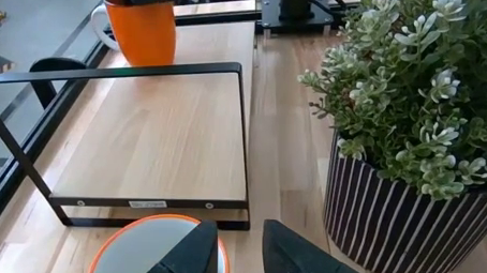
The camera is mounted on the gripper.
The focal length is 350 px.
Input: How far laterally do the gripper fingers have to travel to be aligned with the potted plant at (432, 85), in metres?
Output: 0.102 metres right, roughly.
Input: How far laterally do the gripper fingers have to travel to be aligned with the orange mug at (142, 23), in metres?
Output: 0.101 metres left, roughly.
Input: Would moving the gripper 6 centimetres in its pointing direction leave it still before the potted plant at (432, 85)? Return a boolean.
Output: True
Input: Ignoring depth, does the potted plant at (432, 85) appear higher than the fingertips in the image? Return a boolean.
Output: True.
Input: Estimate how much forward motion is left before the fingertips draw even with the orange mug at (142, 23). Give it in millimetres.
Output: Approximately 386 millimetres.
